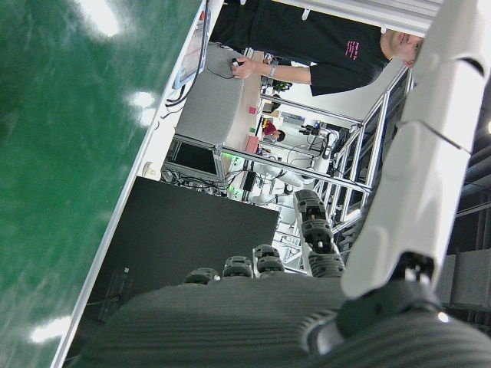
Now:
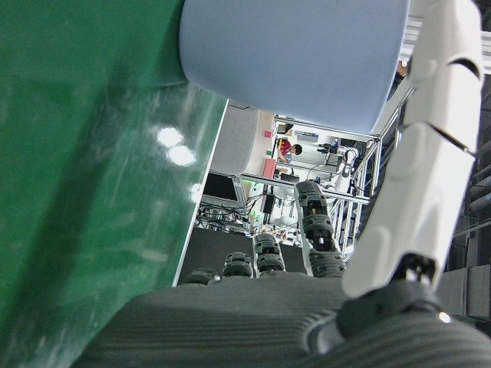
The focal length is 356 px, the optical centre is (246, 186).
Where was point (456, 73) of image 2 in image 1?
moved
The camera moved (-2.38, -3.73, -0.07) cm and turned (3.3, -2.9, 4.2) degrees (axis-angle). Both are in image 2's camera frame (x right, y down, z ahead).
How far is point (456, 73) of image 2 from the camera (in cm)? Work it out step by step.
Match in image 1: it moved, so can't triangulate
Depth ~ 8.1 cm
